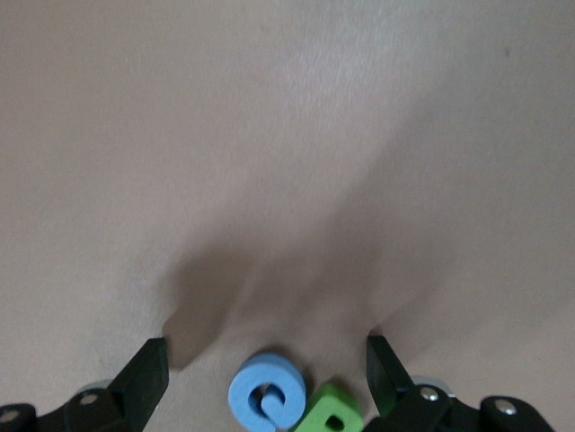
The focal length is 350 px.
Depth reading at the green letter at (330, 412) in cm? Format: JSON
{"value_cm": 14.4}
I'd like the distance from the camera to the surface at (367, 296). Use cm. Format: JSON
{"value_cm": 14.1}
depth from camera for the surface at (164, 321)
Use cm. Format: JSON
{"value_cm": 14.9}
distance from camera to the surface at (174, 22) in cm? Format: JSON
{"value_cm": 13.5}
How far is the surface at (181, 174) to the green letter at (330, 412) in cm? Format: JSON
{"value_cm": 11.7}
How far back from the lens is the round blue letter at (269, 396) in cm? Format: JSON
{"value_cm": 14.2}
